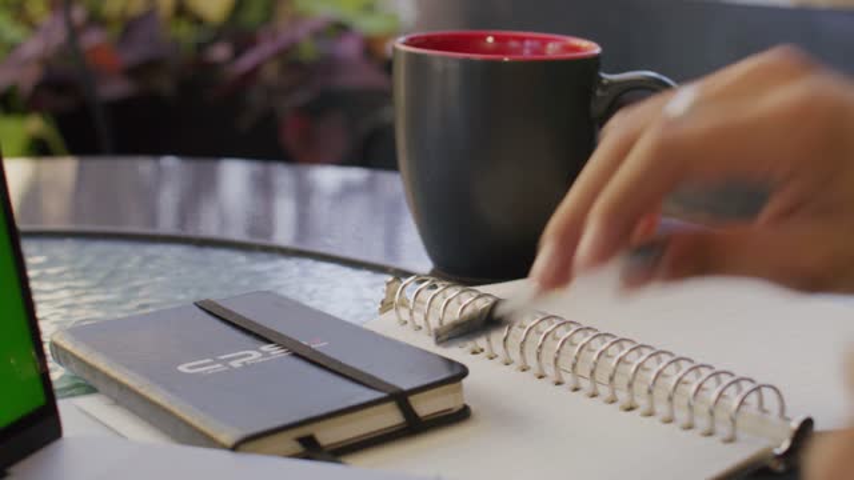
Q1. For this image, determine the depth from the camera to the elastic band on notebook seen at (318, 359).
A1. around 67.1 centimetres

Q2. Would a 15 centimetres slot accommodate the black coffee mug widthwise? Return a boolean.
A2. true

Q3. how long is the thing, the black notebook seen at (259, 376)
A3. around 14.4 centimetres

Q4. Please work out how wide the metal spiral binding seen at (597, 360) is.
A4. around 2.3 centimetres

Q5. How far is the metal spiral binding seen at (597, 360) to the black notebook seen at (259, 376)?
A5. around 12.3 centimetres

